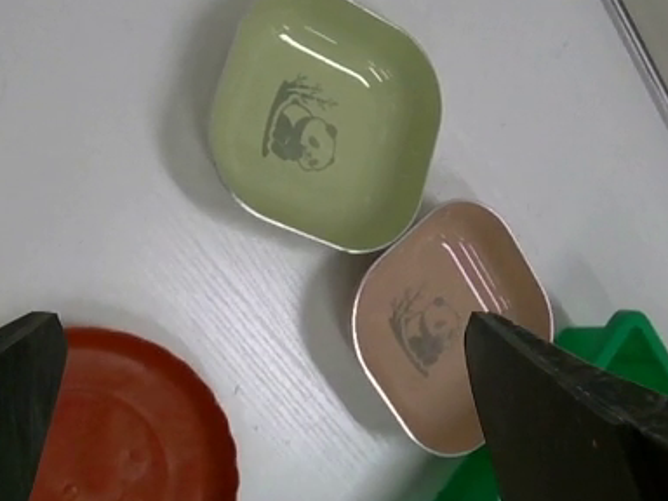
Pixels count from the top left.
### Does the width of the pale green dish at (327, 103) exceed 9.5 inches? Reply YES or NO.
NO

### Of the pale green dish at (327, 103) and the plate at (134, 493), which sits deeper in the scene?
pale green dish

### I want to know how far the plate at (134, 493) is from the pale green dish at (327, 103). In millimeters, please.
255

